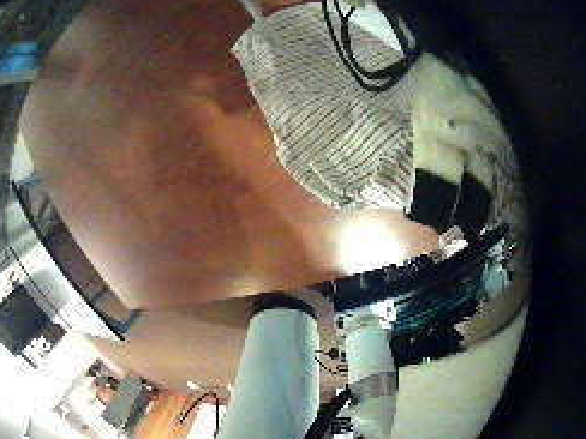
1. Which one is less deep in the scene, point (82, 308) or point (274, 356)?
point (82, 308)
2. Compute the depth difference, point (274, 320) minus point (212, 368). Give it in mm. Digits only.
-746
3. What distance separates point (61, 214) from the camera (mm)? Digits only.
170
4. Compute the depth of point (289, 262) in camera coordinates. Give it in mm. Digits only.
241
